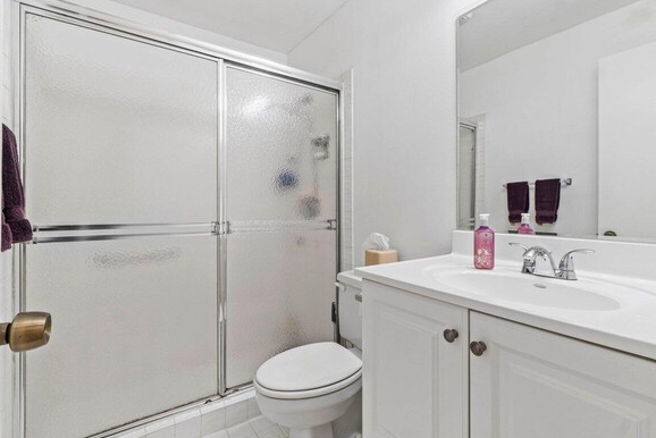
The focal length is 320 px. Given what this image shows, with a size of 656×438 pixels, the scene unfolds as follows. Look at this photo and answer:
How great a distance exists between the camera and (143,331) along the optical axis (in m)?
1.45

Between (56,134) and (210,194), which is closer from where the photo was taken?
(56,134)

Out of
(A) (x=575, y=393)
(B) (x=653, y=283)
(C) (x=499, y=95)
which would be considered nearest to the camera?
(A) (x=575, y=393)

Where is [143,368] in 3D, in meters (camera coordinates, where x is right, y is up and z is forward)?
(-0.82, -0.66, 1.46)

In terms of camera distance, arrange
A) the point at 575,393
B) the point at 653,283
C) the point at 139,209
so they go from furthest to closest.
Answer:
the point at 139,209 → the point at 653,283 → the point at 575,393

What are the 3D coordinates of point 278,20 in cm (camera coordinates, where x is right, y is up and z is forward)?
(-33, 134, 212)

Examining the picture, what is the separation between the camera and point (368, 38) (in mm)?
1755

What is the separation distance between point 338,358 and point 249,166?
106 cm

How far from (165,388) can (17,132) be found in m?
1.21

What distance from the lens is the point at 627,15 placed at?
2.88 feet

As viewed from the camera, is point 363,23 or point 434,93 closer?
point 434,93

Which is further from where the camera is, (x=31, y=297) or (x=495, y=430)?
(x=31, y=297)

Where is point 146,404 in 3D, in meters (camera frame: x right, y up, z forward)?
(-0.81, -0.83, 1.47)

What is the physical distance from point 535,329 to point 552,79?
903 millimetres

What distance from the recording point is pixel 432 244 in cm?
143

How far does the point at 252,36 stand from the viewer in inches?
91.7

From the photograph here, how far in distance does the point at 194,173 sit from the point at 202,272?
49cm

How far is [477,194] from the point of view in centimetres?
128

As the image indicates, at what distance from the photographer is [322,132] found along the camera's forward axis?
1.97 meters

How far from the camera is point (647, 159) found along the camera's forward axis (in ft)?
2.80

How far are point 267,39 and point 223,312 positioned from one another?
196 centimetres

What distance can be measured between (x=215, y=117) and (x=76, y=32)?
59 cm

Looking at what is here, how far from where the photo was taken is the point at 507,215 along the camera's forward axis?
1176 mm
